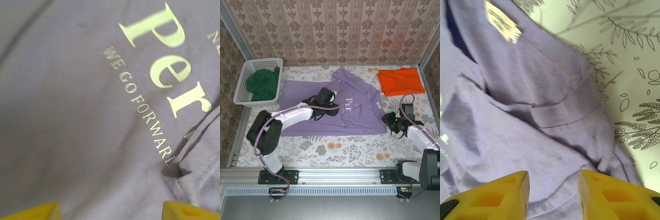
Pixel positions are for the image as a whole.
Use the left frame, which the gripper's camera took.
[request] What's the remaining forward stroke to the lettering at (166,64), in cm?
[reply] about 11.8 centimeters
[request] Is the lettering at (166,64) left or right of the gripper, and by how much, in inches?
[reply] 1.7 inches right
